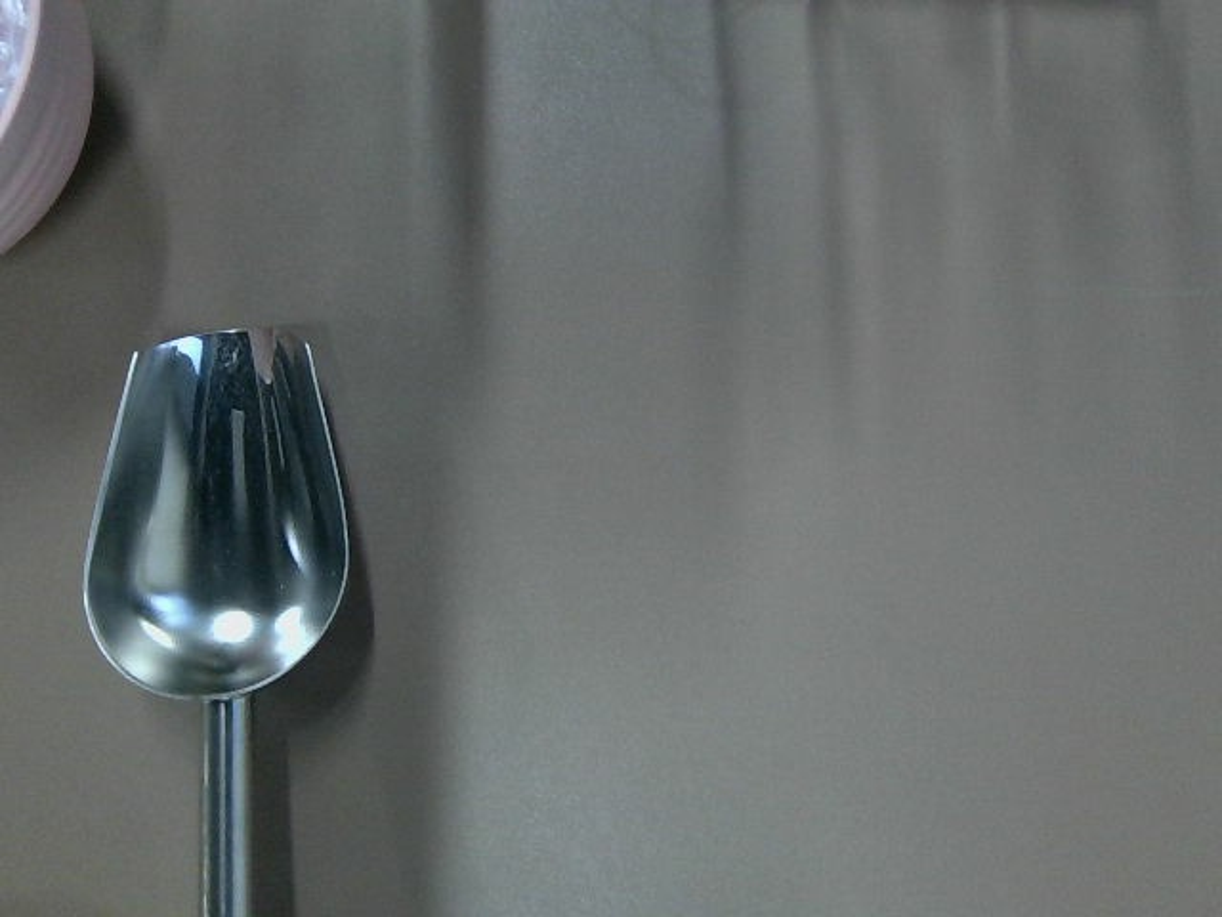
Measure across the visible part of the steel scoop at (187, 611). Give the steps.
True size ≈ 8.9 cm
Opposite edges: (84, 590), (318, 639)
Size in pixels = sqrt((318 - 84)^2 + (639 - 590)^2) = 239 px
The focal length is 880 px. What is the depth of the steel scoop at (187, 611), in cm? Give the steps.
Distance = focal length * true size / size in pixels = 880 * 8.9 / 239 = 32.8 cm
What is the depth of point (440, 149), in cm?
38.1
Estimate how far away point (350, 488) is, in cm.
37.4
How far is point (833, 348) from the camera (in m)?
0.384
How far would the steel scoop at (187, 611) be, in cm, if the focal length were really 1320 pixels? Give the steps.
Distance = focal length * true size / size in pixels = 1320 * 8.9 / 239 = 49.2 cm
